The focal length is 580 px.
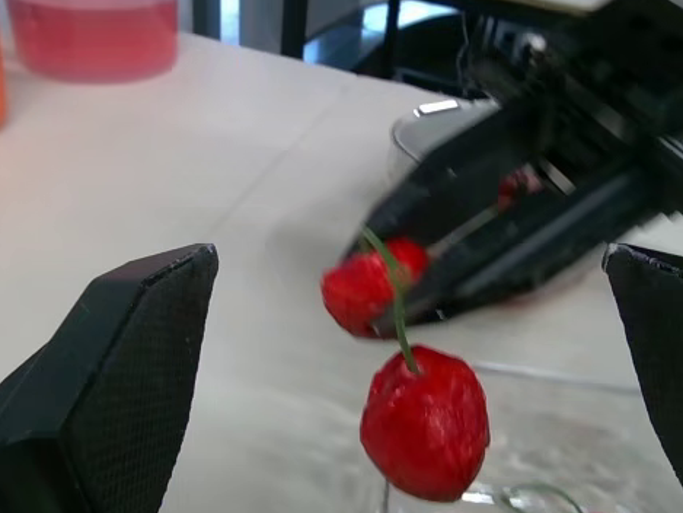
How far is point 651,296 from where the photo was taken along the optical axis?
3.39 inches

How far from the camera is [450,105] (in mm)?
442

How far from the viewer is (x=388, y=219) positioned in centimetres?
13.8

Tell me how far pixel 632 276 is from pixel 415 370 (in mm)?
42

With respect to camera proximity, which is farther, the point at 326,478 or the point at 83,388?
the point at 326,478

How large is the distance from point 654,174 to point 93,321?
0.123 metres

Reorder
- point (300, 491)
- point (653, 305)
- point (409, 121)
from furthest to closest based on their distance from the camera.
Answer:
1. point (409, 121)
2. point (300, 491)
3. point (653, 305)

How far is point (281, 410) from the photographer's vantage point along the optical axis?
0.289 metres

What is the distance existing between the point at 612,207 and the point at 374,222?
55mm

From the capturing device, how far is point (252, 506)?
0.249 metres

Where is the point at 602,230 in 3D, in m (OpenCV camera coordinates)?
(0.059, -0.006, 0.128)

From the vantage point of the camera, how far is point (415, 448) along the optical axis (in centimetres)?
10.3

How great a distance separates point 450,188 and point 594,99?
41 millimetres

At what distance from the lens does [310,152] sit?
503 mm

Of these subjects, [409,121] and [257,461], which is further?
[409,121]

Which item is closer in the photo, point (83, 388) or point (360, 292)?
point (83, 388)

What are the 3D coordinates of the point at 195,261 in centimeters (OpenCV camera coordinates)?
(-2.3, 0.1, 9.3)

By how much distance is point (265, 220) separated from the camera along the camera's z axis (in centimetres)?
41.6

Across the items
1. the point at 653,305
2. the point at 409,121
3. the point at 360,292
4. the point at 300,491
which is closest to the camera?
the point at 653,305

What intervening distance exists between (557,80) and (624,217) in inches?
1.59

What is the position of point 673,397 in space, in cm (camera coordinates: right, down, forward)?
(4.8, 2.0, 8.1)

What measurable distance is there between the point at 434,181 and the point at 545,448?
0.199m

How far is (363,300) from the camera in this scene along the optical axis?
122mm
